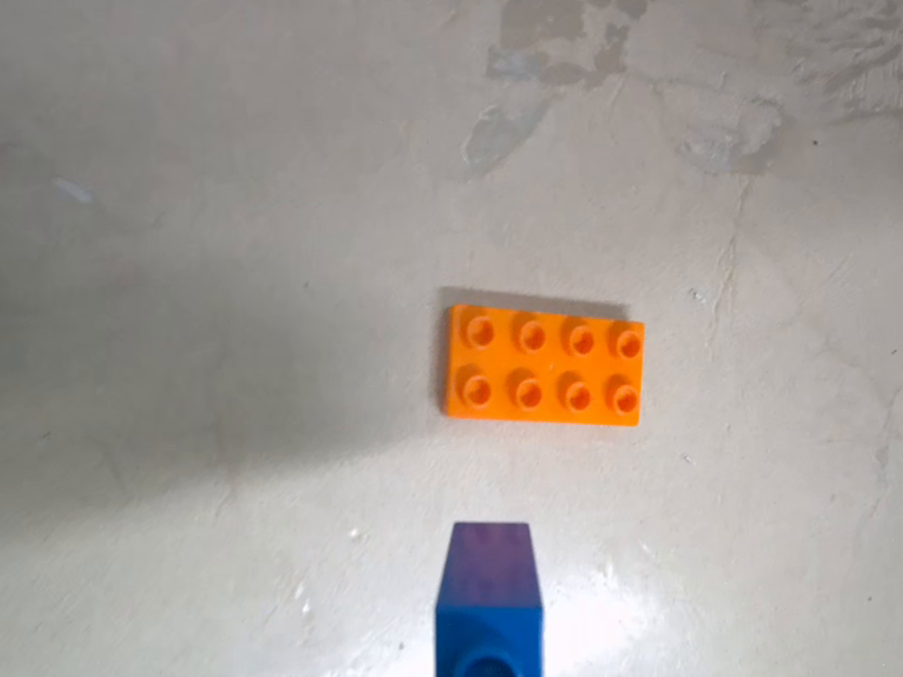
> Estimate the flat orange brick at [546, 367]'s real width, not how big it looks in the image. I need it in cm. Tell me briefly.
Just about 3.1 cm.
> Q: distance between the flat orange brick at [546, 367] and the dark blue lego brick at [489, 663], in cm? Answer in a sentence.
They're about 10.3 cm apart.
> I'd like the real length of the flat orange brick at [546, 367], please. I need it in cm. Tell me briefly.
6.3 cm or so.
